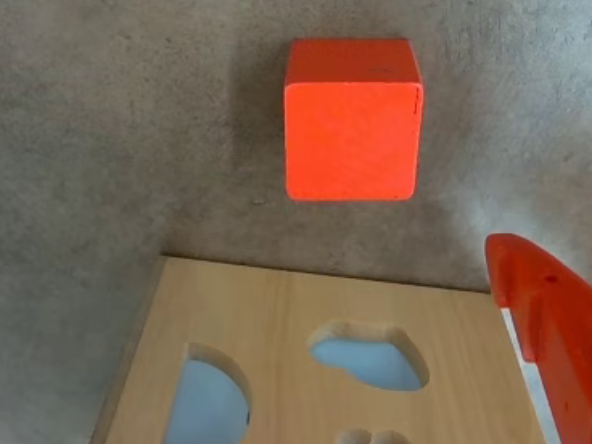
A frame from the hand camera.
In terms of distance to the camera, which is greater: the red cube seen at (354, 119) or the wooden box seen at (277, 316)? I'd go with the wooden box.
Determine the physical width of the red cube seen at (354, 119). 2.7 cm wide.
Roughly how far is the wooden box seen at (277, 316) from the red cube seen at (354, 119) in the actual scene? The distance is about 7.9 cm.
